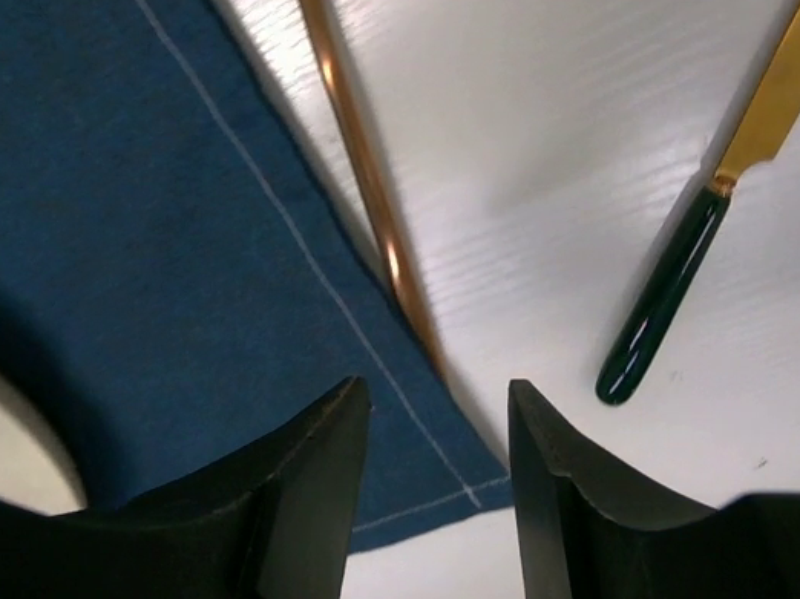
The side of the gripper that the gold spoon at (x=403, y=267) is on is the left.
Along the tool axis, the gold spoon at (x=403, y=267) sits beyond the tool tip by 5.5 cm.
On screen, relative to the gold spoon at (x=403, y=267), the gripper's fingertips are lower.
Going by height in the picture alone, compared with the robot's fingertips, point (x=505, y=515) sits lower.
